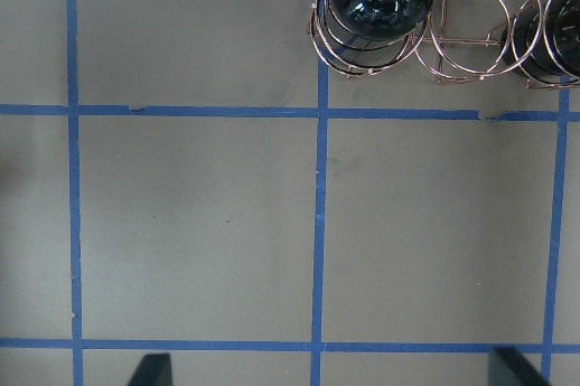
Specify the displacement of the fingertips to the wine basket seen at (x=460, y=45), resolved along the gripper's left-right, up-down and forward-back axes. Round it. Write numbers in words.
right: fifteen centimetres / up: fifteen centimetres / forward: thirty-six centimetres
